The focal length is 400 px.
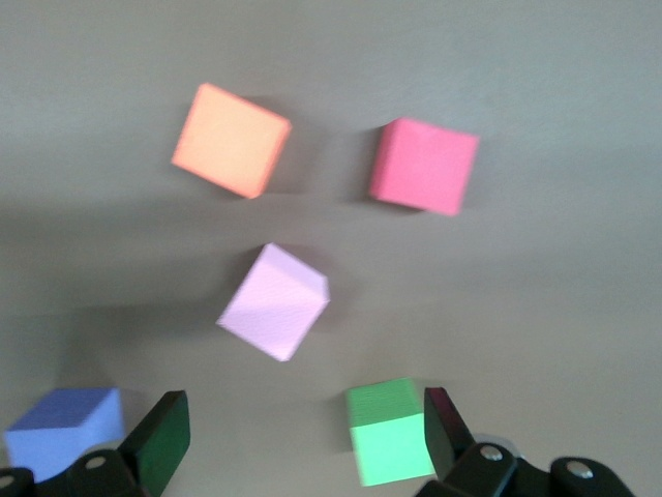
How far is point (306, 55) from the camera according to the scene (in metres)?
0.324

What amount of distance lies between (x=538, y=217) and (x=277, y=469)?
35.2 centimetres

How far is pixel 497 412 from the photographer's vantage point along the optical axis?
0.402 m

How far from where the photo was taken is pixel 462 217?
1.176ft

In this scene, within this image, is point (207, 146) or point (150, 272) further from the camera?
point (150, 272)

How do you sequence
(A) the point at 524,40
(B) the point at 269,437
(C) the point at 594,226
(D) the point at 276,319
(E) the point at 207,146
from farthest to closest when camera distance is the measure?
(B) the point at 269,437
(C) the point at 594,226
(A) the point at 524,40
(D) the point at 276,319
(E) the point at 207,146

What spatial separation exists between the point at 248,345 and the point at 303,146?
0.188 m

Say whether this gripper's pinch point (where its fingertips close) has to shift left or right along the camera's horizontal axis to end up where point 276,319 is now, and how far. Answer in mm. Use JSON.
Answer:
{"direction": "left", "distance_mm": 33}

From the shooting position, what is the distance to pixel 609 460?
1.380 feet

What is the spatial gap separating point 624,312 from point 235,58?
1.395 ft

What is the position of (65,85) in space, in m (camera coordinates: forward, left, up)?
(0.320, 0.216, 0.133)

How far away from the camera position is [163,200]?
34.3cm

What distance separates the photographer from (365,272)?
365 mm

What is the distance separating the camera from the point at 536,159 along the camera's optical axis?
13.77 inches

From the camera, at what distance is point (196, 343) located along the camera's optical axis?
37.2 centimetres

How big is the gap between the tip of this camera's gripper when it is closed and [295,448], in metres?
0.276

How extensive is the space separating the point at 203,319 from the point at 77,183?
15.8cm

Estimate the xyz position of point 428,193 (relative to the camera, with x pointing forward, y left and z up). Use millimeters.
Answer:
(294, -70, 42)

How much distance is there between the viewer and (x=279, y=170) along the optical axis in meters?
0.343

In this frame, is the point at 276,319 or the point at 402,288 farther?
the point at 402,288

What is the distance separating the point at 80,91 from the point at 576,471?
0.392m

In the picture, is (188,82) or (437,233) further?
(437,233)

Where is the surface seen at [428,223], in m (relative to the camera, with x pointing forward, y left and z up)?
(0.358, -0.085, 0.024)

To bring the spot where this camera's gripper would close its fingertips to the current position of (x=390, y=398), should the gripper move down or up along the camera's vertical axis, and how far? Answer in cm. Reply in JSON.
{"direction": "down", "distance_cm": 7.4}

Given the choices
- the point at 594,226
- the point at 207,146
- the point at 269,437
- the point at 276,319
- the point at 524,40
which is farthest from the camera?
the point at 269,437

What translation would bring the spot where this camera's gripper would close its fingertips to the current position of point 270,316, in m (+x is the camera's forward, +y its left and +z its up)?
(0.142, 0.037, 0.009)

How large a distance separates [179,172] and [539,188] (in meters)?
0.315
